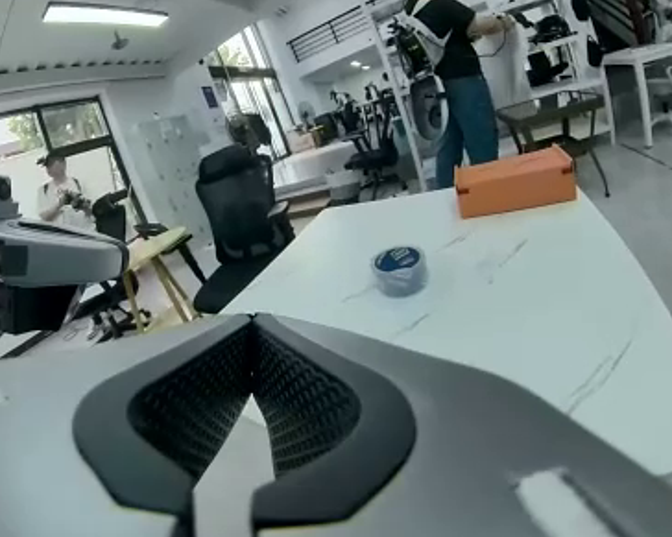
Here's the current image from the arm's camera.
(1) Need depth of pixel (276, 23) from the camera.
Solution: 4.20 m
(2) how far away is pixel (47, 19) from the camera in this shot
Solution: 0.69 m
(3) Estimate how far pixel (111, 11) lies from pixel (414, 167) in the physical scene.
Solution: 3.43 m
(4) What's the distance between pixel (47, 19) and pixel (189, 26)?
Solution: 2.24 m
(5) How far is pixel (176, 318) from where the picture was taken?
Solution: 1.57 m
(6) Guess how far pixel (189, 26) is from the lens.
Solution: 2.33 m
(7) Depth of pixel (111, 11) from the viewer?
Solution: 1.03 m
